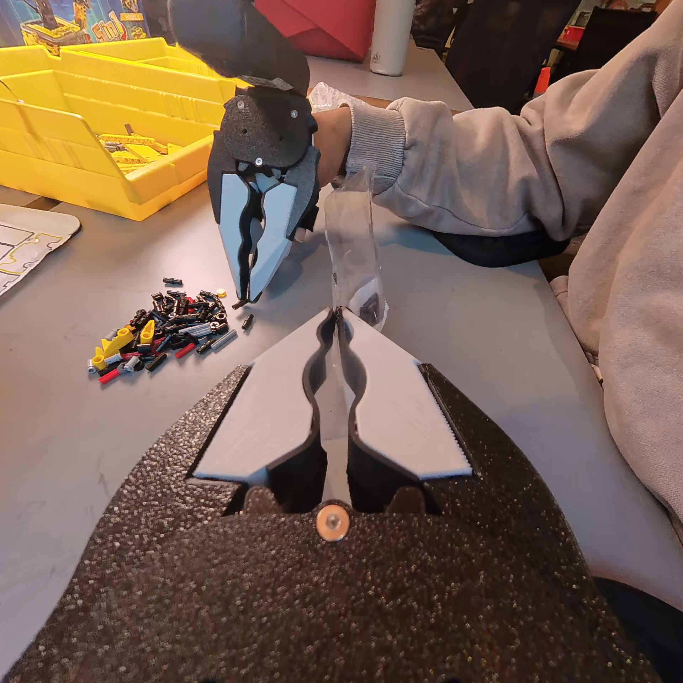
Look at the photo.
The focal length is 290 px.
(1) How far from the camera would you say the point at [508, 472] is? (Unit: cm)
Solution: 6.5 cm
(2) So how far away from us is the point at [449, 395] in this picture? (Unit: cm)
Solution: 8.5 cm
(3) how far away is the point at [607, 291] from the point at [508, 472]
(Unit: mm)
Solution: 272 mm
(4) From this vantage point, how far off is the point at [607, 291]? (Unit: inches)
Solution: 9.7 in
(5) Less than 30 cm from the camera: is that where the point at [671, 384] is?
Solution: yes
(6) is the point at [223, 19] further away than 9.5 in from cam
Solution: no
